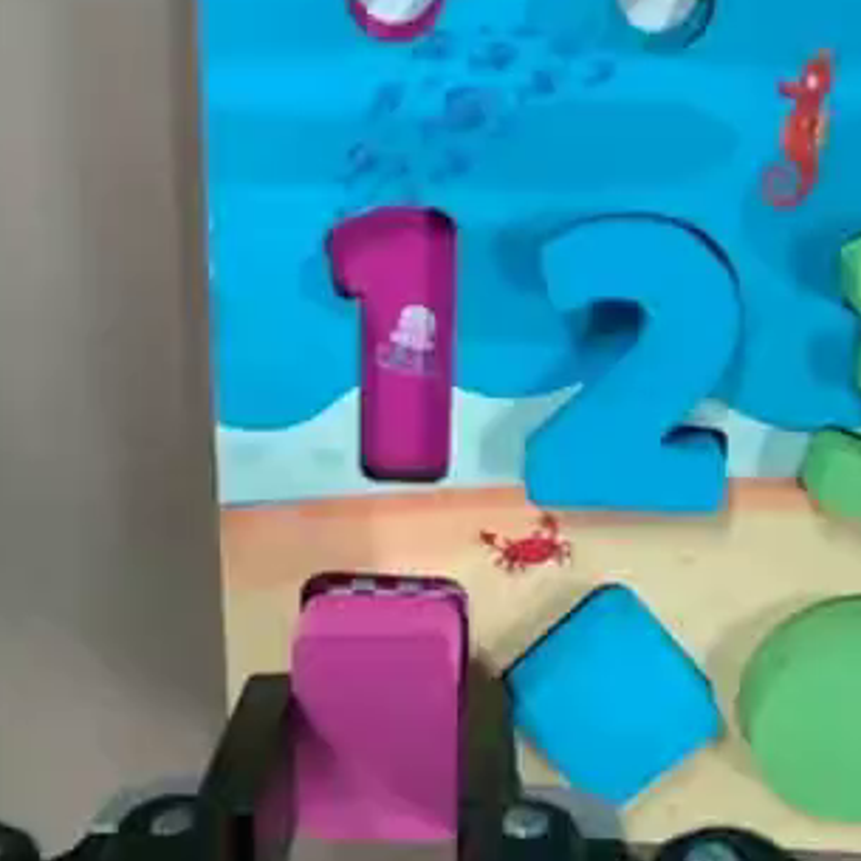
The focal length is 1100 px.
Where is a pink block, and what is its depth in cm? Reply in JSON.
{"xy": [374, 659], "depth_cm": 14.0}
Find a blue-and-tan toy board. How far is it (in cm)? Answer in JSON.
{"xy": [769, 111], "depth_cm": 13.1}
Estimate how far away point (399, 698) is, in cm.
14.1
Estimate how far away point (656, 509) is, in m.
0.14
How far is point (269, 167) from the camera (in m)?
0.14
